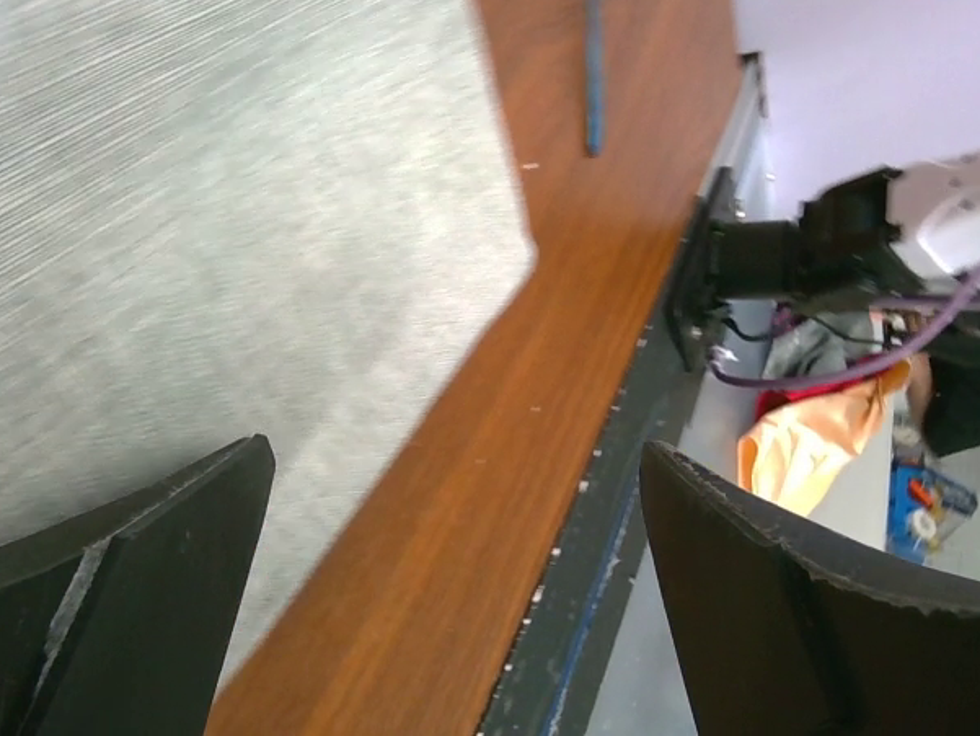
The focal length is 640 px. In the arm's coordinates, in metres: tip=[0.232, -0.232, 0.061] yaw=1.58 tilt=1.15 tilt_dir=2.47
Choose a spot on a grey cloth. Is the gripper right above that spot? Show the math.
Grey cloth: pixel (201, 198)
Going straight down, the gripper lands at: (304, 431)
Gap right in the image: about -0.031 m
Gap up in the image: about 0.059 m
Image right, in the arm's axes = (cos(yaw), sin(yaw)) = (cos(1.58), sin(1.58)) = (-0.009, 1.000)
Image up, in the arm's axes = (-sin(yaw), cos(yaw)) = (-1.000, -0.009)
Move = gap right * image right + gap up * image up = -0.031 * (-0.009, 1.000) + 0.059 * (-1.000, -0.009) = (-0.059, -0.032) m
New position = tip + move = (0.232, -0.232) + (-0.059, -0.032) = (0.173, -0.264) m
Length of the move = sqrt((-0.059)^2 + (-0.032)^2) = 0.067 m
Lined up (within 0.02 m)? 0.067 >= 0.02, so no
